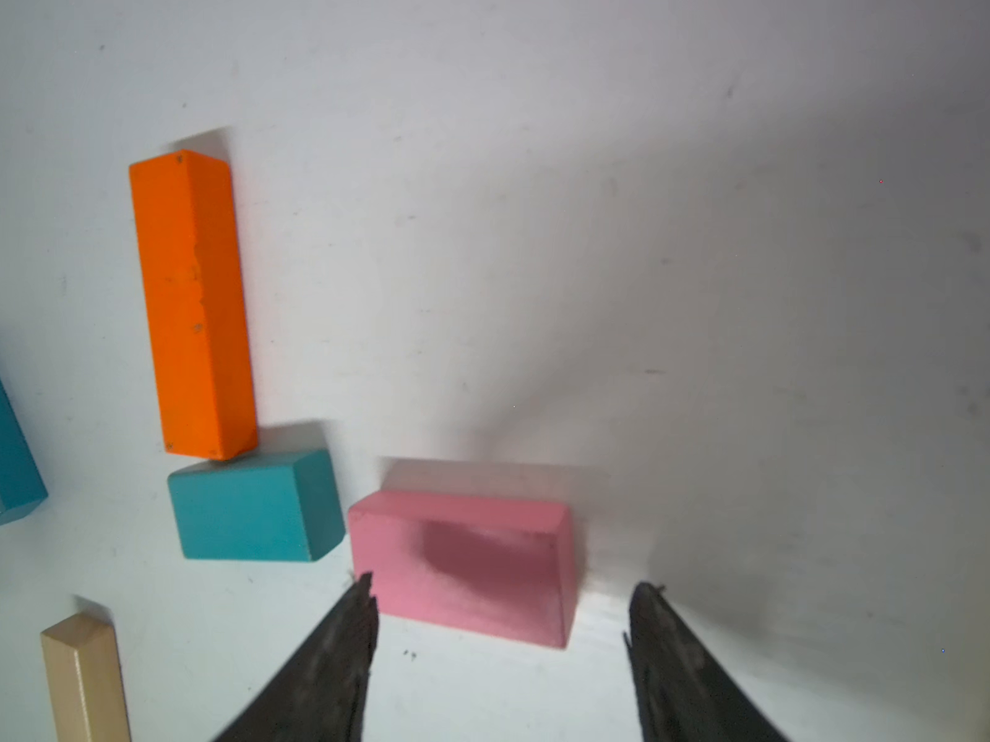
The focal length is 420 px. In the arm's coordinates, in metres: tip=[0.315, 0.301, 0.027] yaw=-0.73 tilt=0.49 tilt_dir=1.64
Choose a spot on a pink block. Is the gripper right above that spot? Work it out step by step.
Pink block: pixel (471, 562)
Spot straight below the gripper: (519, 596)
Gap right in the picture ≈ -0.012 m
Gap up in the picture ≈ 0.006 m
Picture right, in the arm's axes = (cos(yaw), sin(yaw)) = (cos(-0.73), sin(-0.73)) = (0.745, -0.667)
Picture up, in the arm's axes = (-sin(yaw), cos(yaw)) = (0.667, 0.745)
Move = gap right × picture right + gap up × picture up = -0.012 × (0.745, -0.667) + 0.006 × (0.667, 0.745) = (-0.005, 0.012) m
Target = tip + move = (0.315, 0.301) + (-0.005, 0.012) = (0.310, 0.313) m
Distance to move = √((-0.005)² + 0.012²) = 0.013 m
Lined up (within 0.02 m)? 0.013 < 0.02, so yes
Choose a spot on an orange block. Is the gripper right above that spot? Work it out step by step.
Orange block: pixel (182, 196)
Spot straight below the gripper: (519, 596)
Gap right in the picture ≈ -0.101 m
Gap up in the picture ≈ 0.092 m
Picture right, in the arm's axes = (cos(yaw), sin(yaw)) = (cos(-0.73), sin(-0.73)) = (0.745, -0.667)
Picture up, in the arm's axes = (-sin(yaw), cos(yaw)) = (0.667, 0.745)
Move = gap right × picture right + gap up × picture up = -0.101 × (0.745, -0.667) + 0.092 × (0.667, 0.745) = (-0.014, 0.136) m
Target = tip + move = (0.315, 0.301) + (-0.014, 0.136) = (0.301, 0.437) m
Distance to move = √((-0.014)² + 0.136²) = 0.137 m
Lined up (within 0.02 m)? 0.137 ≥ 0.02, so no
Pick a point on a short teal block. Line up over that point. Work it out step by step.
Short teal block: pixel (257, 506)
Spot straight below the gripper: (519, 596)
Gap right in the picture ≈ -0.081 m
Gap up in the picture ≈ 0.008 m
Picture right, in the arm's axes = (cos(yaw), sin(yaw)) = (cos(-0.73), sin(-0.73)) = (0.745, -0.667)
Picture up, in the arm's axes = (-sin(yaw), cos(yaw)) = (0.667, 0.745)
Move = gap right × picture right + gap up × picture up = -0.081 × (0.745, -0.667) + 0.008 × (0.667, 0.745) = (-0.055, 0.060) m
Target = tip + move = (0.315, 0.301) + (-0.055, 0.060) = (0.260, 0.361) m
Distance to move = √((-0.055)² + 0.060²) = 0.081 m
Already lined up (within 0.02 m)? 0.081 ≥ 0.02, so no
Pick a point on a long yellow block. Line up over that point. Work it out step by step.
Long yellow block: pixel (79, 645)
Spot straight below the gripper: (519, 596)
Gap right in the picture ≈ -0.197 m
Gap up in the picture ≈ -0.072 m
Picture right, in the arm's axes = (cos(yaw), sin(yaw)) = (cos(-0.73), sin(-0.73)) = (0.745, -0.667)
Picture up, in the arm's axes = (-sin(yaw), cos(yaw)) = (0.667, 0.745)
Move = gap right × picture right + gap up × picture up = -0.197 × (0.745, -0.667) + (-0.072) × (0.667, 0.745) = (-0.195, 0.078) m
Target = tip + move = (0.315, 0.301) + (-0.195, 0.078) = (0.120, 0.379) m
Distance to move = √((-0.195)² + 0.078²) = 0.210 m
Already lined up (within 0.02 m)? 0.210 ≥ 0.02, so no
